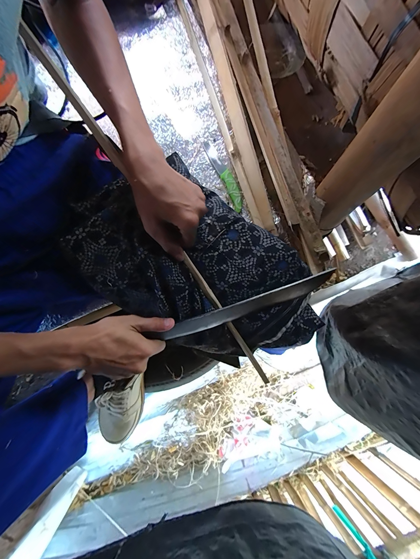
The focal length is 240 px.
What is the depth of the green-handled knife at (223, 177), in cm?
49.7
